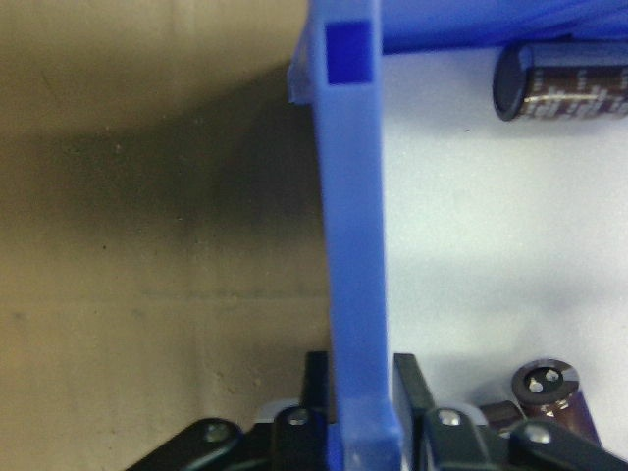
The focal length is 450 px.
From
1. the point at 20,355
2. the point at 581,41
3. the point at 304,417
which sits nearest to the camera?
the point at 304,417

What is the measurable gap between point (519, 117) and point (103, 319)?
20.8 centimetres

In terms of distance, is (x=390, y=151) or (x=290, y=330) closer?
(x=390, y=151)

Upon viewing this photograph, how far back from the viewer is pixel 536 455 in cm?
9.6

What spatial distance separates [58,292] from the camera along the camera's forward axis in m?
0.22

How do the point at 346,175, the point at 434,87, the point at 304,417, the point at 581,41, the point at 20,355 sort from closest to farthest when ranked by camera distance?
1. the point at 346,175
2. the point at 304,417
3. the point at 581,41
4. the point at 434,87
5. the point at 20,355

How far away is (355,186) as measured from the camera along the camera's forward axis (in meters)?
0.09

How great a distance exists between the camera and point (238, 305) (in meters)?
0.23

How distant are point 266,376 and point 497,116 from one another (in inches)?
6.70

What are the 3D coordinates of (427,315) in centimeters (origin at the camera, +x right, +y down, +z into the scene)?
(5.5, 4.0, 22.7)

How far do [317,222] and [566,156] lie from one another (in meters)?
0.12

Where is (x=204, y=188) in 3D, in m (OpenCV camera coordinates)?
(-0.053, -0.022, 0.211)

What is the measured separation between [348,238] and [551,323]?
0.19 meters

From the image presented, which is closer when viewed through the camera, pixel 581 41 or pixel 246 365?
pixel 581 41

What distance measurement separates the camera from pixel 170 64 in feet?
0.64

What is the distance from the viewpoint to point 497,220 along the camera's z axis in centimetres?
21.9

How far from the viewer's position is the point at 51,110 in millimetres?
196

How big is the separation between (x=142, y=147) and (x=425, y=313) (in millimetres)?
156

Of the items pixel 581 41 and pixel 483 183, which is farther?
pixel 483 183

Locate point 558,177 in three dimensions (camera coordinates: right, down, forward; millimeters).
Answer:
(115, -28, 216)

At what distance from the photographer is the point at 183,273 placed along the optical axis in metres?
0.22

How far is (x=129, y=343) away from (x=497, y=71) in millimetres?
213

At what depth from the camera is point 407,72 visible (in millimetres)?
198
